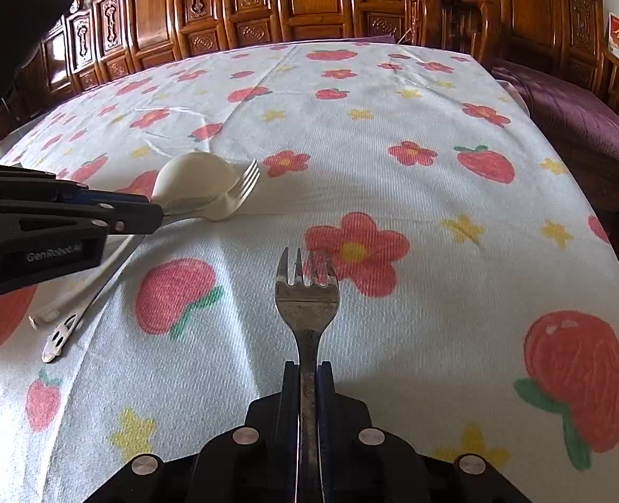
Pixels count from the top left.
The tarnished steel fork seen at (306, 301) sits 14 cm from the camera.
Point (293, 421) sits 8 cm from the camera.
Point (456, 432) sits 10 cm from the camera.
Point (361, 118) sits 27 cm from the camera.
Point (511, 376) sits 11 cm from the camera.
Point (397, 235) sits 17 cm from the camera.
